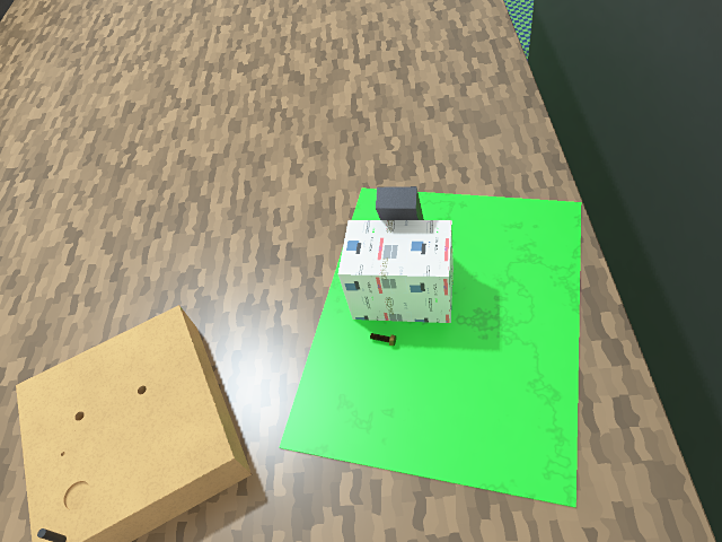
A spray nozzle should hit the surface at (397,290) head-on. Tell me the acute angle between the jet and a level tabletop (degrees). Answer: 0 degrees
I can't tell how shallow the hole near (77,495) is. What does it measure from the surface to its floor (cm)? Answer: 0.4 centimetres
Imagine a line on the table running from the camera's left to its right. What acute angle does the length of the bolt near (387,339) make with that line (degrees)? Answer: 17 degrees
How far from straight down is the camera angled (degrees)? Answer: 37 degrees
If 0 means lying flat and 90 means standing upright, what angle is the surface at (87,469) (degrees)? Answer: 0 degrees
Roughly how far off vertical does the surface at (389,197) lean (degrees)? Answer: 71 degrees
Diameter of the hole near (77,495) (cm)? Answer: 2.8 centimetres
